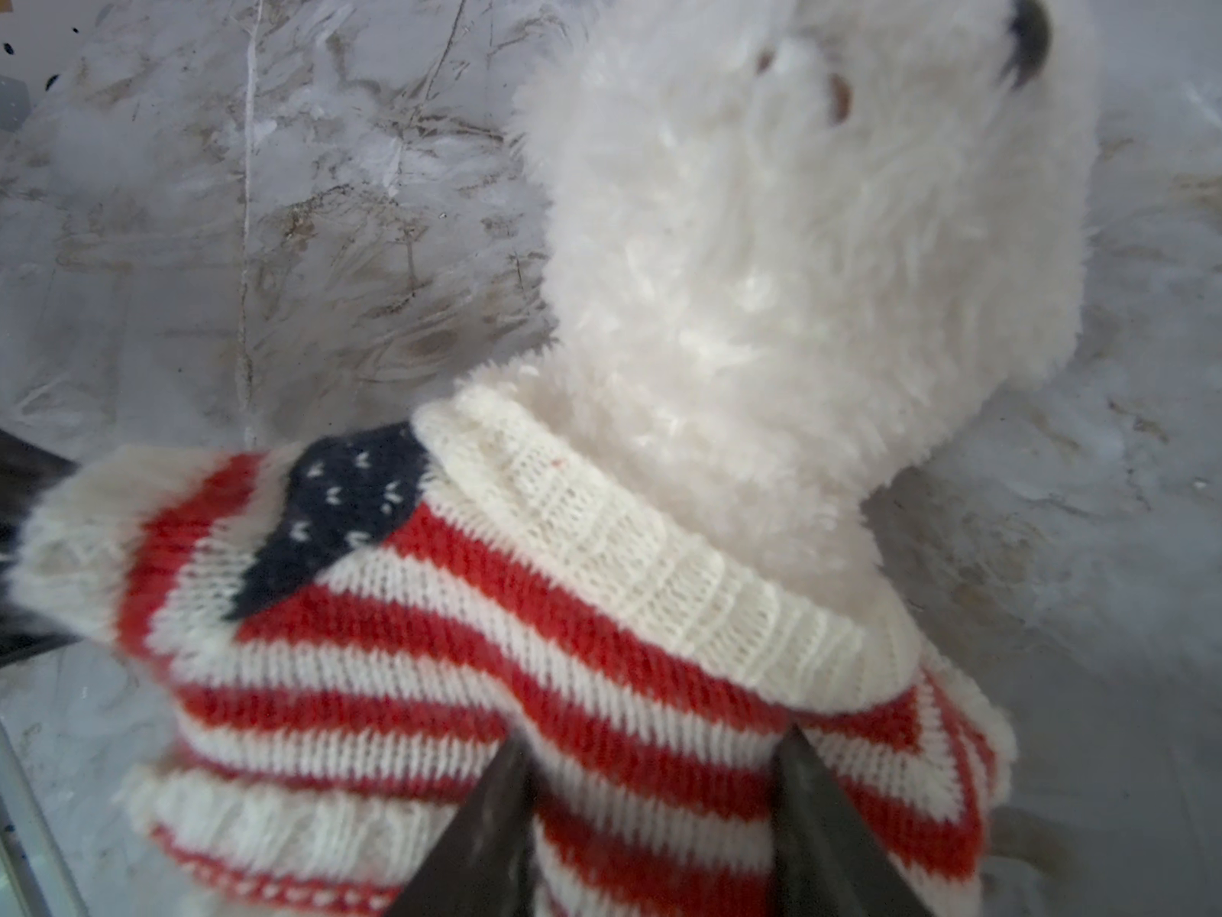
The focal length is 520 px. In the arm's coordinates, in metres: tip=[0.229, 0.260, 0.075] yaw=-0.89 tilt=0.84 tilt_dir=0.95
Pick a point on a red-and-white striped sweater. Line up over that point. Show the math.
Red-and-white striped sweater: at (394, 594)
Spot straight below the gripper: (648, 747)
Error right in the picture: about -0.034 m
Error up in the picture: about 0.025 m
Picture right, in the arm's axes = (cos(yaw), sin(yaw)) = (cos(-0.89), sin(-0.89)) = (0.629, -0.777)
Picture up, in the arm's axes = (-sin(yaw), cos(yaw)) = (0.777, 0.629)
Move = error right * picture right + error up * picture up = -0.034 * (0.629, -0.777) + 0.025 * (0.777, 0.629) = (-0.002, 0.042) m
Goal = tip + move = (0.229, 0.260) + (-0.002, 0.042) = (0.227, 0.302) m
Length of the move = sqrt((-0.002)^2 + 0.042^2) = 0.042 m
Lined up before moving (within 0.02 m)? 0.042 >= 0.02, so no
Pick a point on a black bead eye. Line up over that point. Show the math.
Black bead eye: at (1036, 40)
Spot straight below the gripper: (648, 747)
Error right in the picture: about 0.067 m
Error up in the picture: about 0.090 m
Picture right, in the arm's axes = (cos(yaw), sin(yaw)) = (cos(-0.89), sin(-0.89)) = (0.629, -0.777)
Picture up, in the arm's axes = (-sin(yaw), cos(yaw)) = (0.777, 0.629)
Move = error right * picture right + error up * picture up = 0.067 * (0.629, -0.777) + 0.090 * (0.777, 0.629) = (0.112, 0.005) m
Goal = tip + move = (0.229, 0.260) + (0.112, 0.005) = (0.341, 0.265) m
Length of the move = sqrt(0.112^2 + 0.005^2) = 0.112 m
Lined up before moving (within 0.02 m)? 0.112 >= 0.02, so no
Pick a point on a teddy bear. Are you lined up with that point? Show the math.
Teddy bear: at (583, 562)
Spot straight below the gripper: (648, 747)
Error right in the picture: about -0.002 m
Error up in the picture: about 0.028 m
Picture right, in the arm's axes = (cos(yaw), sin(yaw)) = (cos(-0.89), sin(-0.89)) = (0.629, -0.777)
Picture up, in the arm's axes = (-sin(yaw), cos(yaw)) = (0.777, 0.629)
Move = error right * picture right + error up * picture up = -0.002 * (0.629, -0.777) + 0.028 * (0.777, 0.629) = (0.020, 0.019) m
Goal = tip + move = (0.229, 0.260) + (0.020, 0.019) = (0.249, 0.279) m
Length of the move = sqrt(0.020^2 + 0.019^2) = 0.028 m
Lined up (within 0.02 m)? 0.028 >= 0.02, so no
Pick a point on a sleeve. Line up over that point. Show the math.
Sleeve: at (170, 539)
Spot straight below the gripper: (648, 747)
Error right in the picture: about -0.075 m
Error up in the picture: about 0.034 m
Picture right, in the arm's axes = (cos(yaw), sin(yaw)) = (cos(-0.89), sin(-0.89)) = (0.629, -0.777)
Picture up, in the arm's axes = (-sin(yaw), cos(yaw)) = (0.777, 0.629)
Move = error right * picture right + error up * picture up = -0.075 * (0.629, -0.777) + 0.034 * (0.777, 0.629) = (-0.021, 0.080) m
Goal = tip + move = (0.229, 0.260) + (-0.021, 0.080) = (0.208, 0.340) m
Length of the move = sqrt((-0.021)^2 + 0.080^2) = 0.083 m
Lined up before moving (within 0.02 m)? 0.083 >= 0.02, so no
